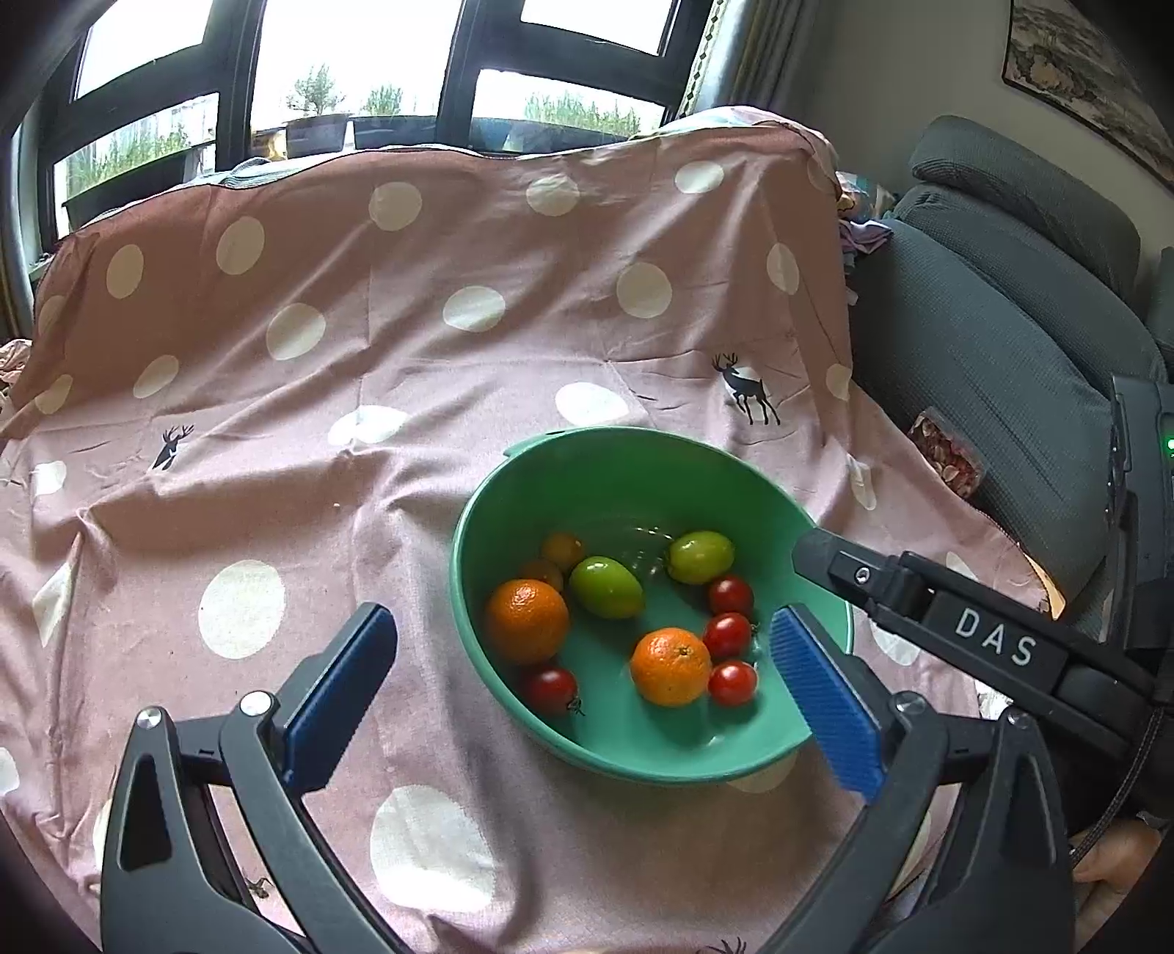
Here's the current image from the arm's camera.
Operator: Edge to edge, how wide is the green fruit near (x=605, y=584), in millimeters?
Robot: 44 mm
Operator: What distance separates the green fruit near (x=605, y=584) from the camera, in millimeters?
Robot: 249 mm
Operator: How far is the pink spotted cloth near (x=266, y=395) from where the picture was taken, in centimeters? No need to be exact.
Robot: 32 cm
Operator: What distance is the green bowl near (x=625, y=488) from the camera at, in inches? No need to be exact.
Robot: 11 in
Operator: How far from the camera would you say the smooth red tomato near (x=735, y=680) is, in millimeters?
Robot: 225 mm
